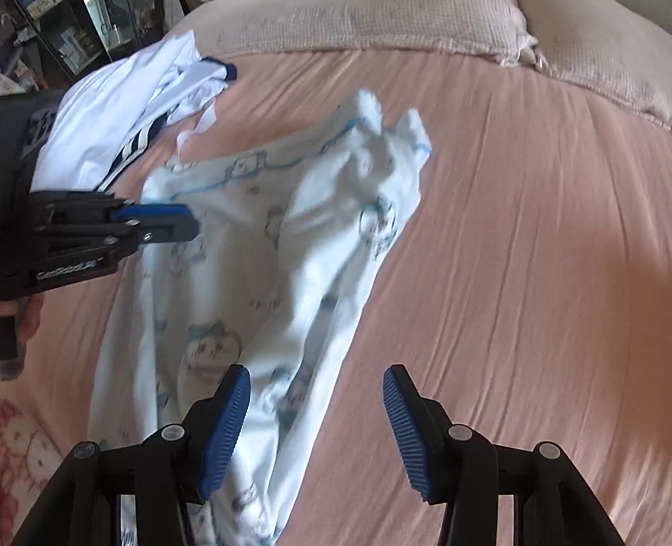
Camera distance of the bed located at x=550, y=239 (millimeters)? 163 millimeters
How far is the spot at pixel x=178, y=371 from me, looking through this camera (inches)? 6.6 inches
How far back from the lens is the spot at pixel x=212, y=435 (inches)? 2.8 inches
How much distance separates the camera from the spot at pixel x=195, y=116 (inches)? 12.2 inches
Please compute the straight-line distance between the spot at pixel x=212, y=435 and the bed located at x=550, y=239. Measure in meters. 0.199 meters
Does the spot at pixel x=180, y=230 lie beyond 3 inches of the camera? yes
